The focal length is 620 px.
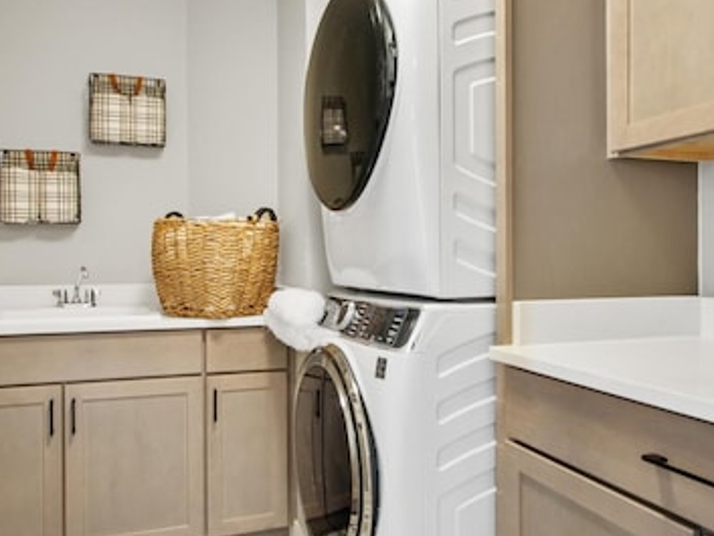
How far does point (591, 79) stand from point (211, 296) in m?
1.42

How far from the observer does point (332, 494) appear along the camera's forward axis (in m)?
1.64

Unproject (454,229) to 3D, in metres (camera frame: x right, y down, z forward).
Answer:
(0.22, -0.09, 1.41)

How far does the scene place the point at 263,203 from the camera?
2.71 m

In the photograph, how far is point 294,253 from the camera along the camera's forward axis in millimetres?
2413

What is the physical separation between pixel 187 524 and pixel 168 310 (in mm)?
753

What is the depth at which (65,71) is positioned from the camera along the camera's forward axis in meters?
2.69

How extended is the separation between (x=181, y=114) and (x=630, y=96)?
80.8 inches

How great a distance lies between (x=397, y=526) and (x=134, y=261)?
188 cm

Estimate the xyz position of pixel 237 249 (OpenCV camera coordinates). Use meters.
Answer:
(-0.43, -0.07, 2.22)

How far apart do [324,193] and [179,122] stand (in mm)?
1323

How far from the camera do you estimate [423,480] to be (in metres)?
1.37

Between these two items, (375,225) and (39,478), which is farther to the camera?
(39,478)

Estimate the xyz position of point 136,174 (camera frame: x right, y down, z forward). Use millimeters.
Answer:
(-1000, -424, 2786)

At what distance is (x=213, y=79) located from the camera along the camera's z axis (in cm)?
278

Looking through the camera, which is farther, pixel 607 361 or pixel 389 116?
pixel 389 116

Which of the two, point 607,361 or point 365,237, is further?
point 365,237

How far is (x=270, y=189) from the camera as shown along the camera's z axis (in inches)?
107

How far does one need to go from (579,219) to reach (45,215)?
7.12 feet

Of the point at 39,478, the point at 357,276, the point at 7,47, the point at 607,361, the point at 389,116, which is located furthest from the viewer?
the point at 7,47

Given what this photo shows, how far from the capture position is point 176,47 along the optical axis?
2821 mm

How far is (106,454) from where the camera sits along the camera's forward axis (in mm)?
2118

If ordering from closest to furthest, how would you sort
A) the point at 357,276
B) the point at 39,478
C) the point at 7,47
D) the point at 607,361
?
the point at 607,361
the point at 357,276
the point at 39,478
the point at 7,47
